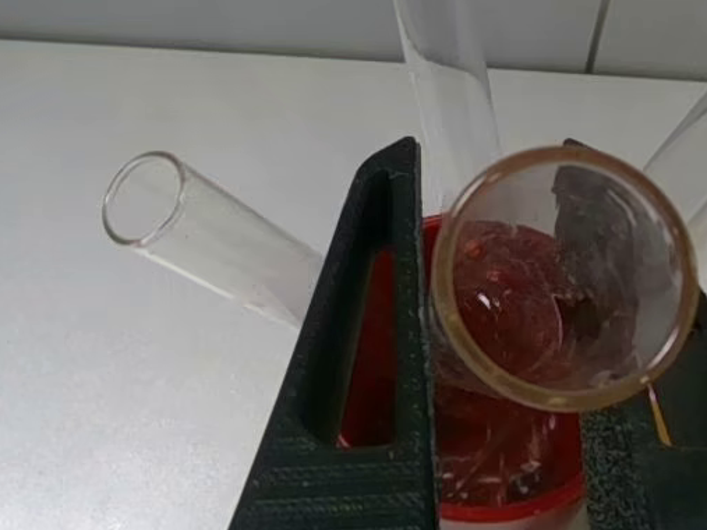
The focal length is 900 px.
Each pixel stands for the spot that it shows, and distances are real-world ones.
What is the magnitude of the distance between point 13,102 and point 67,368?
135 mm

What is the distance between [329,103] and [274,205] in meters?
0.06

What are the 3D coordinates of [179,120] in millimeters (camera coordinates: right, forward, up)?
(-73, 384, 62)

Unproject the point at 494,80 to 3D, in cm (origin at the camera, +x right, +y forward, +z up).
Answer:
(6.2, 38.7, 8.1)

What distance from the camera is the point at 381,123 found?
37.8cm

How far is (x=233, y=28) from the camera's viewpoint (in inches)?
15.47

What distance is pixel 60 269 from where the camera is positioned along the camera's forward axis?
0.35 metres

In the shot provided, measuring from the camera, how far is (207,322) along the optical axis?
33.3 centimetres

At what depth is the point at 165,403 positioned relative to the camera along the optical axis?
31.7 centimetres

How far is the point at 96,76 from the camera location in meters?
0.40

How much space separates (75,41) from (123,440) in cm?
19.6

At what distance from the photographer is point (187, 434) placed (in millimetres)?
311

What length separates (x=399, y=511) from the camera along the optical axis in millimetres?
78

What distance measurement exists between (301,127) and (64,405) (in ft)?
0.47

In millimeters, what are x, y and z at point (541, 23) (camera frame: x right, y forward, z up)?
(79, 367, 102)

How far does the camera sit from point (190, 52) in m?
0.41
